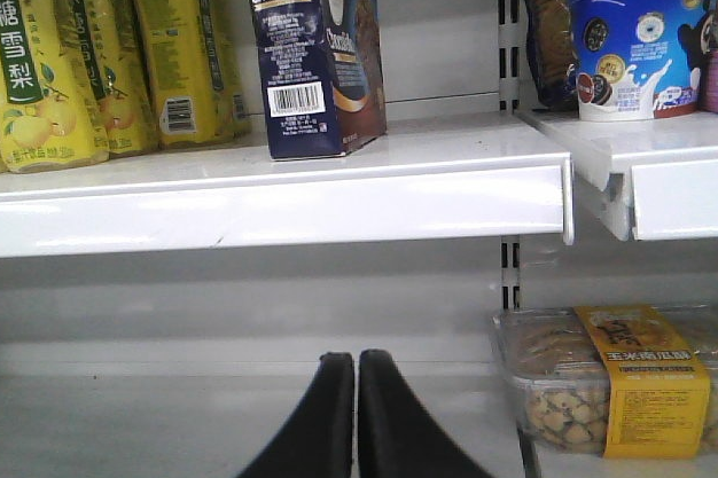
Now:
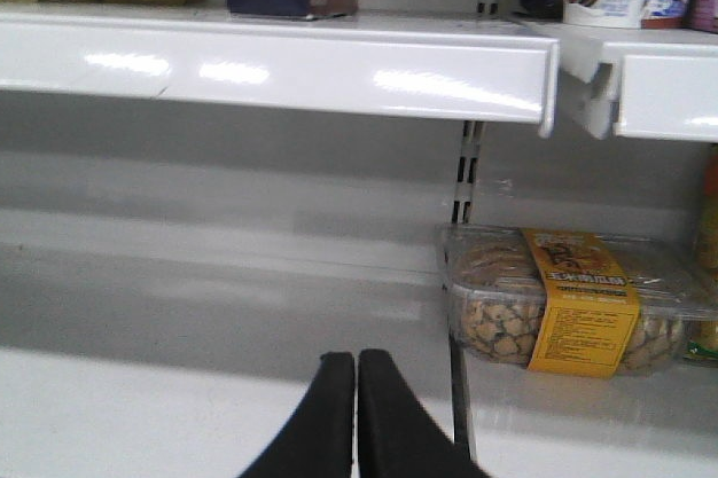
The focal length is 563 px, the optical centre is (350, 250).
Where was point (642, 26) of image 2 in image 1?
[656, 117]
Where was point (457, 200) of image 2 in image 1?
[505, 285]
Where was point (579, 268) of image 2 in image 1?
[640, 346]
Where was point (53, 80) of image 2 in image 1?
[128, 241]
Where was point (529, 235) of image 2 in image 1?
[584, 315]
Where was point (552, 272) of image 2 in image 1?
[612, 352]
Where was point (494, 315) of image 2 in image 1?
[560, 404]
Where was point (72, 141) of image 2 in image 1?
[138, 272]
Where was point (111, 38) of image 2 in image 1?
[175, 200]
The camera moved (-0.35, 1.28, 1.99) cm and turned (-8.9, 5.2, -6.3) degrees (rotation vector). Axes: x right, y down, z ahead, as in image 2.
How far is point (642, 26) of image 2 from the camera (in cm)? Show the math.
Same point in image 1: (656, 117)
Lens distortion: small
Without the rotation = (656, 117) rotated by (8.9, -5.2, 6.3) degrees = (622, 61)
Shift in y = 61 - 26 = 35 px
Pixels from centre = 61 - 250 = -189 px
Depth = (focal length × move down - pixels from centre × move ahead) / shift = (563 × 1.28 - (-189) × 1.99) / 35 = (720.64 - (-376.11)) / 35 = 1096.75 / 35 = 31.3 cm
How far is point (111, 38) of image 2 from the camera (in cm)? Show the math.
Same point in image 1: (175, 200)
Lens distortion: small
Without the rotation = (175, 200) rotated by (8.9, -5.2, 6.3) degrees = (123, 83)
Shift in y = 83 - 38 = 45 px
Pixels from centre = 83 - 250 = -167 px
Depth = (focal length × move down - pixels from centre × move ahead) / shift = (563 × 1.28 - (-167) × 1.99) / 45 = (720.64 - (-332.33)) / 45 = 1052.97 / 45 = 23.4 cm
